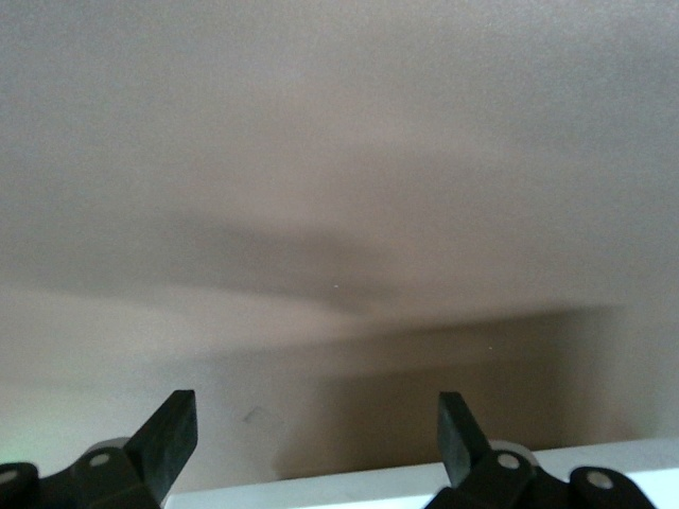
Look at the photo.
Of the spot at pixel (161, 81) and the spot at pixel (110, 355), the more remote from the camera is the spot at pixel (110, 355).
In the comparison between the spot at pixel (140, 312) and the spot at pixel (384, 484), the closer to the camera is the spot at pixel (384, 484).
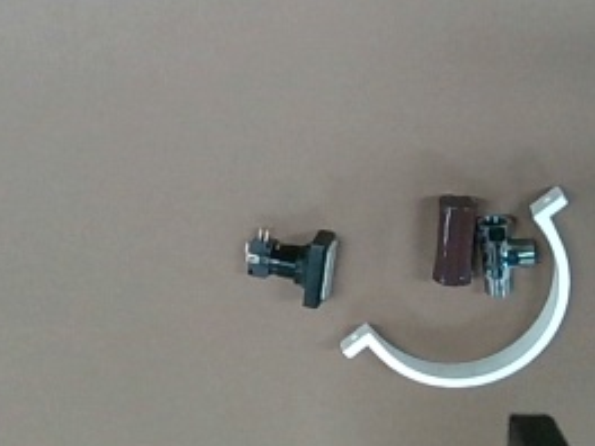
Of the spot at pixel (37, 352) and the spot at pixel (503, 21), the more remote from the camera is the spot at pixel (37, 352).
